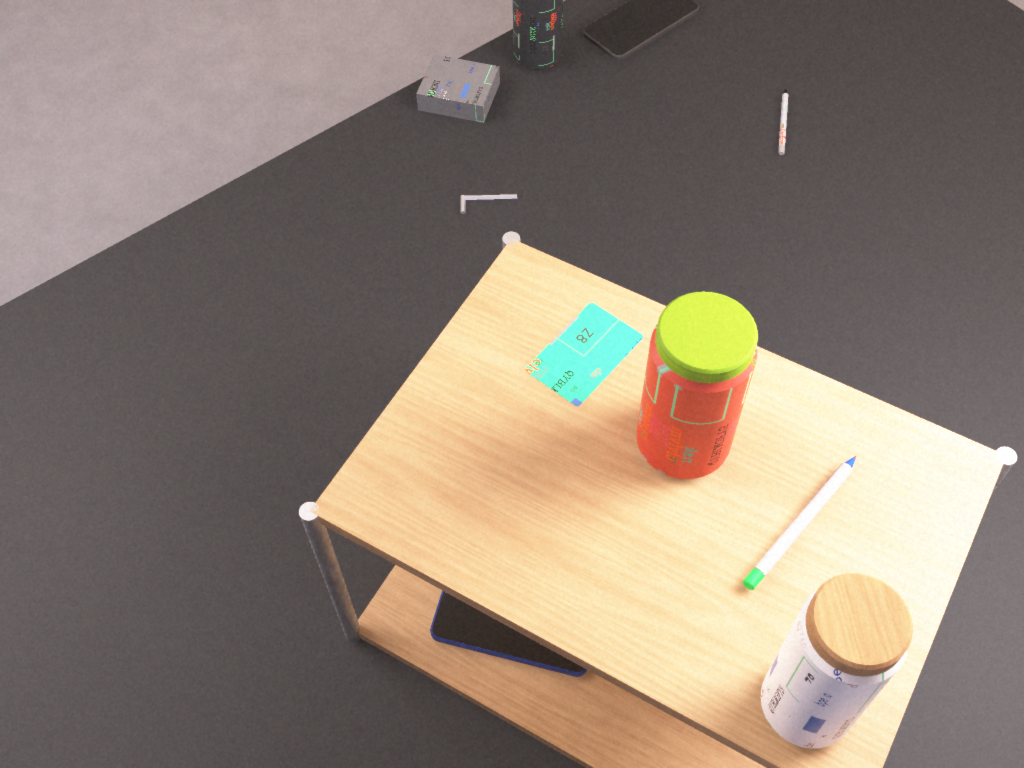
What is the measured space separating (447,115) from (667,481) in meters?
0.708

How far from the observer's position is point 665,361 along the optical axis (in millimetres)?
744

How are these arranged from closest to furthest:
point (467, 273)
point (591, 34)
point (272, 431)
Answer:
point (272, 431) → point (467, 273) → point (591, 34)

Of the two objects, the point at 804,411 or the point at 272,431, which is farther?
the point at 272,431

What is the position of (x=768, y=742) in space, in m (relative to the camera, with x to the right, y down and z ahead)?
(0.165, 0.231, 0.744)

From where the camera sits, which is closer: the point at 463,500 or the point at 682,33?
the point at 463,500

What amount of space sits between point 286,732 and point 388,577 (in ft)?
0.529

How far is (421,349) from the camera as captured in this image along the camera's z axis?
1.217m

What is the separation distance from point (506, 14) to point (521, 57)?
1.215 metres

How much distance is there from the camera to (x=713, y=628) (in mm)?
786

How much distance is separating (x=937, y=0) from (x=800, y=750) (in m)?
1.121

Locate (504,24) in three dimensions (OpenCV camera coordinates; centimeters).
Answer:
(-1.7, -79.4, 255.2)

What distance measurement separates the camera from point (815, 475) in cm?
84.8

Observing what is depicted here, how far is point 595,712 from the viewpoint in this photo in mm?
994

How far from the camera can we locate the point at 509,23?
255.4 centimetres

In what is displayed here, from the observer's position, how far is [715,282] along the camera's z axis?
1260 mm

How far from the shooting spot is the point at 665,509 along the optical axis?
835mm
